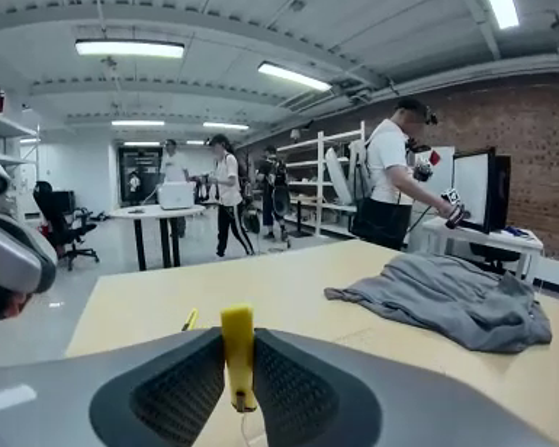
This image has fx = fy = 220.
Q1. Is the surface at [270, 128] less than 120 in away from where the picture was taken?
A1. no

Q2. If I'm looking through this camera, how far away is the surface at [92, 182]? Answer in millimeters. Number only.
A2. 4549

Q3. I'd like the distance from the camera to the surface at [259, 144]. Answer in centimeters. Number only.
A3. 538.8

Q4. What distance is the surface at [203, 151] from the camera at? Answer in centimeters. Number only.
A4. 514.6

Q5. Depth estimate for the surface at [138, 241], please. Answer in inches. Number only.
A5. 84.4

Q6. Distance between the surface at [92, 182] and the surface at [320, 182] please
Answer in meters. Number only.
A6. 5.760

